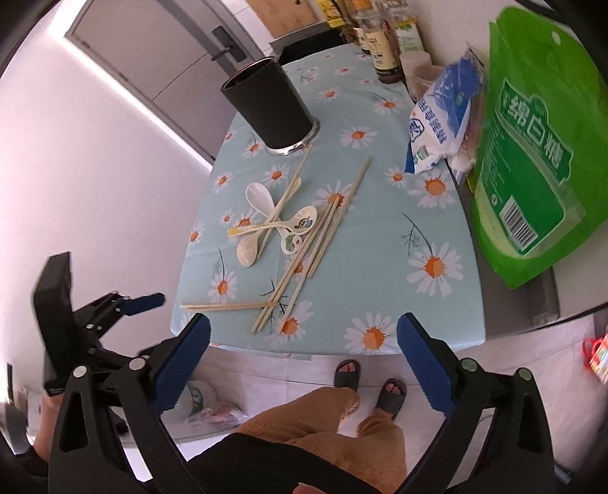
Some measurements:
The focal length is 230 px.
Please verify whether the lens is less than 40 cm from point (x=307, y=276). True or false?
True
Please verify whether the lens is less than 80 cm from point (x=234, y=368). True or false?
False
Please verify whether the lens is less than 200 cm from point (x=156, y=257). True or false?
True
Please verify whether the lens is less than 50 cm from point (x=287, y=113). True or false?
True
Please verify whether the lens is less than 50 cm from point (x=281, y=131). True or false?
True
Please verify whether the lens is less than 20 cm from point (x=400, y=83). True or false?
False
